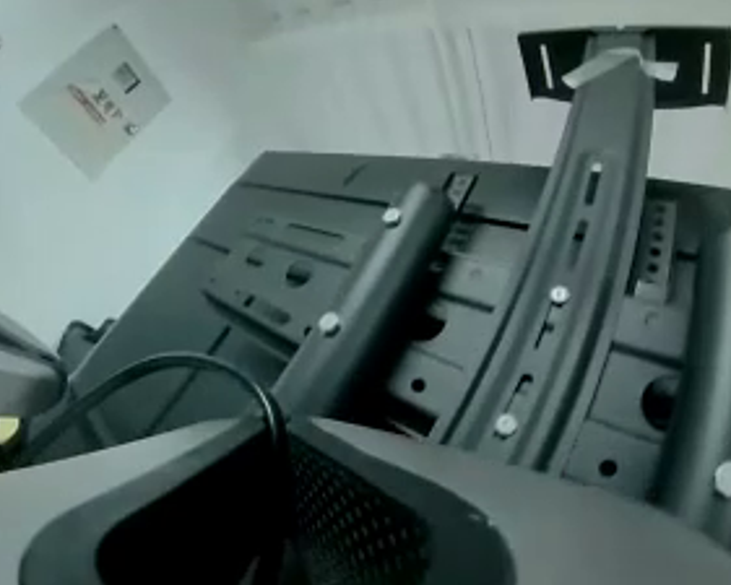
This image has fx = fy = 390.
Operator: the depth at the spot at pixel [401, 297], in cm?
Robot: 26.8
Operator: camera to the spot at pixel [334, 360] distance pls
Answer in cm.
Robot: 24.2
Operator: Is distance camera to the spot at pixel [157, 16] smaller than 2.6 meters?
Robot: Yep.
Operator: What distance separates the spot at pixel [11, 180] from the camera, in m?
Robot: 1.147
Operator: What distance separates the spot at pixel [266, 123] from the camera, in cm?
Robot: 224.2
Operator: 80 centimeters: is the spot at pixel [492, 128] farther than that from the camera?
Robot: Yep.
